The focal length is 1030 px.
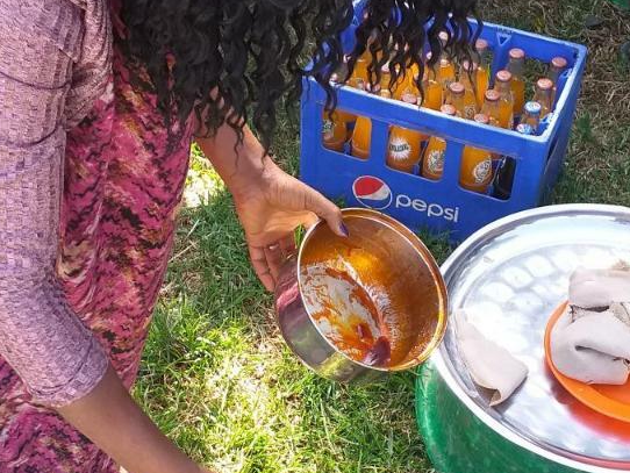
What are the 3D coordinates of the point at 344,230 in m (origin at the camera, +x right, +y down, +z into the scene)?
(0.06, -0.01, 1.99)

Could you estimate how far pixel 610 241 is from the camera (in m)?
2.69

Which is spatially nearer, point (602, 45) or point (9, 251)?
point (9, 251)

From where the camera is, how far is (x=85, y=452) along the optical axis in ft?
6.07

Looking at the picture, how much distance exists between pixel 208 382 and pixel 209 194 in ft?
2.34

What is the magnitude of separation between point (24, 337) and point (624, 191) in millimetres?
2343

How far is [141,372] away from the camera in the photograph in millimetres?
2651

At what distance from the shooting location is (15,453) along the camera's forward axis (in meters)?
1.74

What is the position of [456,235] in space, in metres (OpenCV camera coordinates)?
(0.41, 0.00, 2.99)

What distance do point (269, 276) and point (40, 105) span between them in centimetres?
99

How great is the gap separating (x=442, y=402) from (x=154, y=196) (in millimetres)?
1046

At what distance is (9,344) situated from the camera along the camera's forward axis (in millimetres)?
1231

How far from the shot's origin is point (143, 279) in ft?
5.87

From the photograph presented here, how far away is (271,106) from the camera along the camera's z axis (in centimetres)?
122

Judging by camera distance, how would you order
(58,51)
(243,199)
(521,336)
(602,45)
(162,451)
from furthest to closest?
(602,45) → (521,336) → (243,199) → (162,451) → (58,51)

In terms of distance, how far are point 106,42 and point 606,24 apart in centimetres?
298

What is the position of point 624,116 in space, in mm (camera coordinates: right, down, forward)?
(1023, -394, 3430)

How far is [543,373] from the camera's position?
7.87 ft

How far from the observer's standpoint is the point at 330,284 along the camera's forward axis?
6.46ft

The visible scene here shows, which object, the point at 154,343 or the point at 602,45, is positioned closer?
the point at 154,343

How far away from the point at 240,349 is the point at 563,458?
3.11 ft

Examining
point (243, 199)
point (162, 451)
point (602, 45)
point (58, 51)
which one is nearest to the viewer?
point (58, 51)

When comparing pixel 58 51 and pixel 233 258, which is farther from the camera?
pixel 233 258
